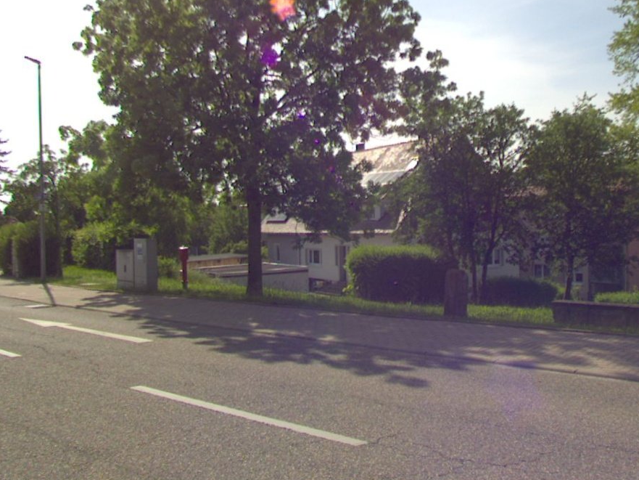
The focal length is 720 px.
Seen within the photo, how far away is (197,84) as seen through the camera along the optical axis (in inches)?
734

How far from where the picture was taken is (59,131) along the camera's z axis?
21.5 meters

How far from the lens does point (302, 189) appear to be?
57.9 feet

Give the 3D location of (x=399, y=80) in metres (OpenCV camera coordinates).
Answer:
(2.23, -4.30, 19.95)

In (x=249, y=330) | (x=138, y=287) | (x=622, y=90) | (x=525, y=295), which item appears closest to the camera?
(x=249, y=330)

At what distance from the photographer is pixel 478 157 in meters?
26.0

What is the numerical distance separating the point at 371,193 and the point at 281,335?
733 cm

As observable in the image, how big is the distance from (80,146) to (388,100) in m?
8.79

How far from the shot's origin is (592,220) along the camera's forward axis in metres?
25.9

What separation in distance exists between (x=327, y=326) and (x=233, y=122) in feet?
23.8

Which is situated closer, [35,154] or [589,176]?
[589,176]

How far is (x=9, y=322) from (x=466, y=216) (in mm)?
16804

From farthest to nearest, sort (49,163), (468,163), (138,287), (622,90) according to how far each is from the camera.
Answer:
(622,90), (49,163), (468,163), (138,287)

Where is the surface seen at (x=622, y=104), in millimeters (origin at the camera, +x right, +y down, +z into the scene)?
(14844, -6416, 34527)

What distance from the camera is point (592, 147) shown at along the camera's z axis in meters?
26.3

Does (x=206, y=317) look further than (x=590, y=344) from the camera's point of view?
Yes

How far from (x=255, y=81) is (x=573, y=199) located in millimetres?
13585

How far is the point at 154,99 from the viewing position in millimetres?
18379

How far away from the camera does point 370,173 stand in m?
17.4

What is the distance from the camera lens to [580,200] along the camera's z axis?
1108 inches

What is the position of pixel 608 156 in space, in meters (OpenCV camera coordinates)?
(10.72, -3.01, 26.29)

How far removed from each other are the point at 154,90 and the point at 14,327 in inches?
255

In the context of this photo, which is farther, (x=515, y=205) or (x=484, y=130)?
(x=515, y=205)
